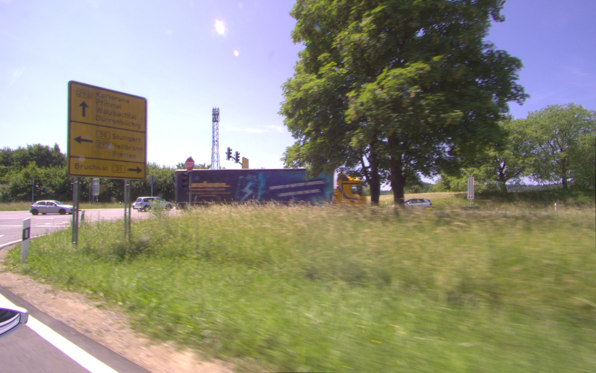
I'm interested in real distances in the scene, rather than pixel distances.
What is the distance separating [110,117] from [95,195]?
6243 centimetres

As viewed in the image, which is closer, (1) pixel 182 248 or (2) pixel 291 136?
(1) pixel 182 248

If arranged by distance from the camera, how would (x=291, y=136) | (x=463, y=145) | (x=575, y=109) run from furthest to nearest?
1. (x=575, y=109)
2. (x=291, y=136)
3. (x=463, y=145)

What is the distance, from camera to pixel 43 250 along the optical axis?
7341 millimetres

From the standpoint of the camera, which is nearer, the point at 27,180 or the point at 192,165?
the point at 192,165

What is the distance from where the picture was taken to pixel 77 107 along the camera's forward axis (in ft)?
27.3

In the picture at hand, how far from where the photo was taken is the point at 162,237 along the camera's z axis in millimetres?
7880

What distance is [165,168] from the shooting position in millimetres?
78825

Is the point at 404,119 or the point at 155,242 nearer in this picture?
the point at 155,242

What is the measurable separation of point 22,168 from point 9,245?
67.7m

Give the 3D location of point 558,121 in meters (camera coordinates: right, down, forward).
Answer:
(35.77, -9.33, 41.90)

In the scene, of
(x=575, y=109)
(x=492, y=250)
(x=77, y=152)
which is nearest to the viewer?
(x=492, y=250)

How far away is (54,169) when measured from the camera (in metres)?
59.3

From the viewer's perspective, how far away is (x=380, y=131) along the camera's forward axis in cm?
989

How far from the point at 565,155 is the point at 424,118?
43711 millimetres

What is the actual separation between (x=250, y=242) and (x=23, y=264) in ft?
15.7

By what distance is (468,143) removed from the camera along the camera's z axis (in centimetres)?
991

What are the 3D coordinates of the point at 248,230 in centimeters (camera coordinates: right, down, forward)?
(-123, 91, 757)

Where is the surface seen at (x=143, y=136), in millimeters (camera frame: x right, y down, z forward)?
(-4838, -1663, 9503)

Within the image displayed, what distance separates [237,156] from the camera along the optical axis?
115ft

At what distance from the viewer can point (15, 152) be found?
61.3 meters

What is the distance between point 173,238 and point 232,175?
61.0 feet

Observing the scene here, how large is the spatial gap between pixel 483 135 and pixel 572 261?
18.2 feet
